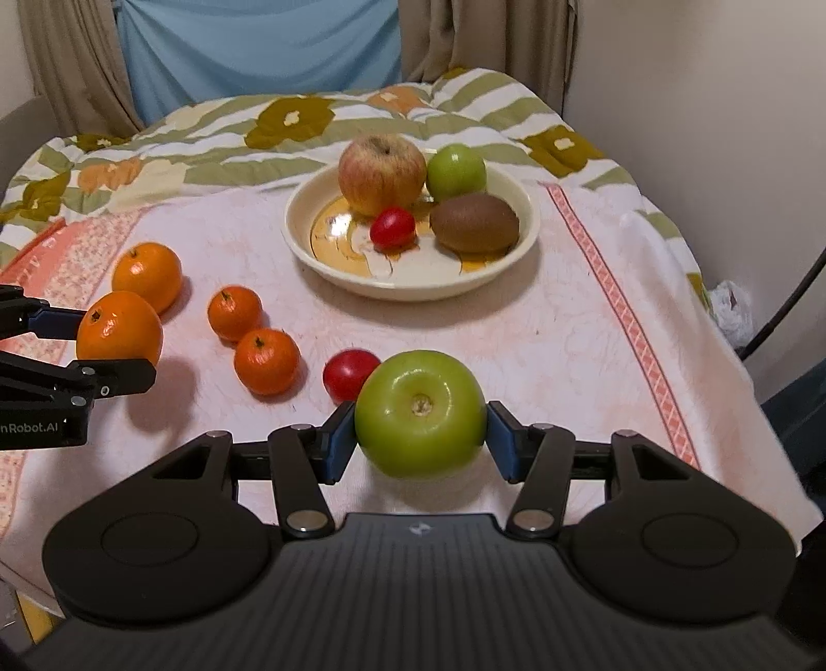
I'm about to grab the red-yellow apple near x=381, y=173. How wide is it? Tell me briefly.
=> Close to 2.7 inches.
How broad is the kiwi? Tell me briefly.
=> roughly 2.6 inches
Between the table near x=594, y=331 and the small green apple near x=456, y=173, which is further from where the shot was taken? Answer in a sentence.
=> The small green apple is further away.
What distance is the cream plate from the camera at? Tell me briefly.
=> Around 10.4 inches.
